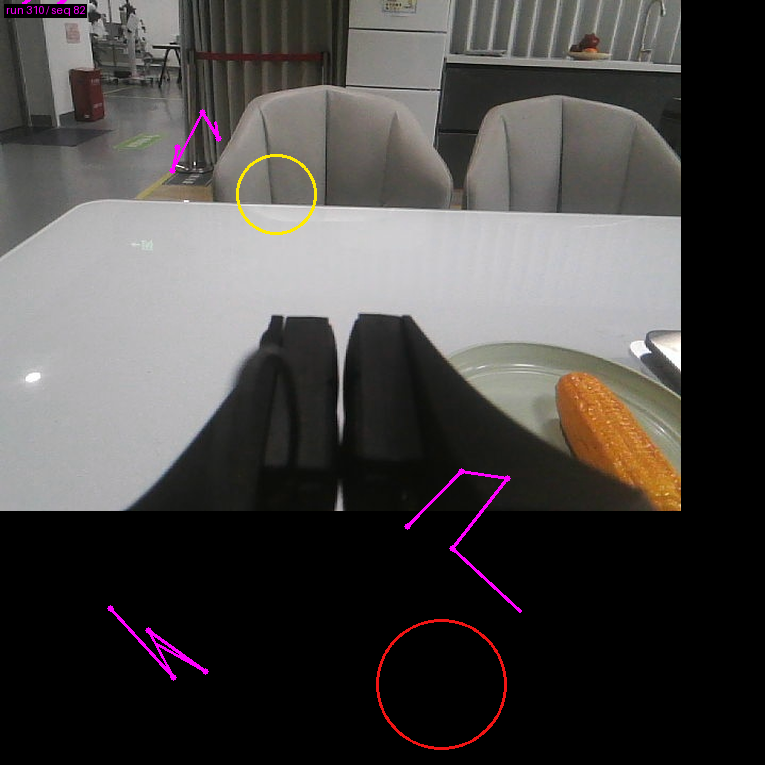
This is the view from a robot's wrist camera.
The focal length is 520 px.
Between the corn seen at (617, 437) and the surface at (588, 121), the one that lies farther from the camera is the surface at (588, 121).
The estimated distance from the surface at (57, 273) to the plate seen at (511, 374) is 19.1 in.
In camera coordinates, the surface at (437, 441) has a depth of 2.9 in.
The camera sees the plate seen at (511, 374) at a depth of 16.9 in.
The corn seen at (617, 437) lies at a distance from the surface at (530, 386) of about 4.0 in.
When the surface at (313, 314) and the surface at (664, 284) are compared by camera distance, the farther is the surface at (664, 284).
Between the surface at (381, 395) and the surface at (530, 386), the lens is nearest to the surface at (381, 395).
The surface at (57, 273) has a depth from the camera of 23.0 in.
